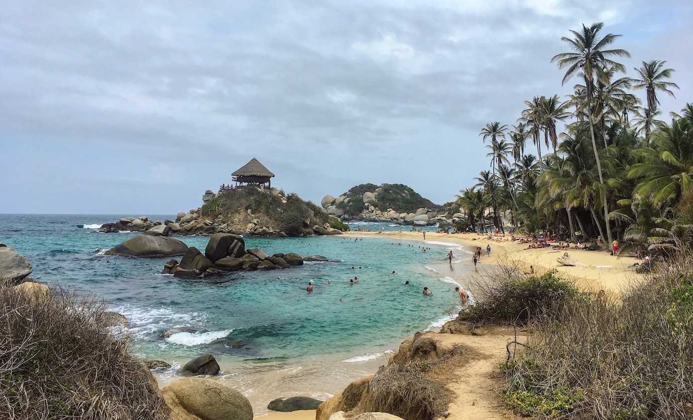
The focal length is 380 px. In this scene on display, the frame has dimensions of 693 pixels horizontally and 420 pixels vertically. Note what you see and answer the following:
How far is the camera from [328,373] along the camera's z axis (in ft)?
40.5

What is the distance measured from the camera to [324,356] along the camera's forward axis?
13.9 metres

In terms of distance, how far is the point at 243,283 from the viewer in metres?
28.5

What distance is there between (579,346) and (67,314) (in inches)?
331

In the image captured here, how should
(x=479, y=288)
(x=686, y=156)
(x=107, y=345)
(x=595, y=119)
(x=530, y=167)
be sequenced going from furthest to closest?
(x=530, y=167) → (x=595, y=119) → (x=686, y=156) → (x=479, y=288) → (x=107, y=345)

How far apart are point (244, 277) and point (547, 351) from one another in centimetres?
2730

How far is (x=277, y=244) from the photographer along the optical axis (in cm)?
6250

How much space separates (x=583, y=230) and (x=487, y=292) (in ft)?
113

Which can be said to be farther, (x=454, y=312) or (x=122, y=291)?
(x=122, y=291)

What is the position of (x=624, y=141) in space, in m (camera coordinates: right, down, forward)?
(26.57, -6.53, 36.28)

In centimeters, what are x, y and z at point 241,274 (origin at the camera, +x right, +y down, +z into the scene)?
(-892, 549, 3219)

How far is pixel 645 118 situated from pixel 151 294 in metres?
50.4

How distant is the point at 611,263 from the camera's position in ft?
82.7

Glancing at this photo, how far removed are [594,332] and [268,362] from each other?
10.3 metres

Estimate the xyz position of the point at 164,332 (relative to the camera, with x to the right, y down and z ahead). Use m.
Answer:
(-7.65, 5.14, 15.99)

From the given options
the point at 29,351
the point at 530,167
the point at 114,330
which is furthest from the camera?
the point at 530,167

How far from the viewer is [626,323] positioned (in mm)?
6395

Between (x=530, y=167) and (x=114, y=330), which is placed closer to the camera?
(x=114, y=330)

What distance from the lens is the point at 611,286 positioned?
18.5 metres

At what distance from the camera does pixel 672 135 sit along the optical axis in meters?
23.0

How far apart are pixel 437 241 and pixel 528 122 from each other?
88.6 feet

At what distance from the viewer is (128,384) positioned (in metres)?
6.33

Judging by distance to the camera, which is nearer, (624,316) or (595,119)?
(624,316)
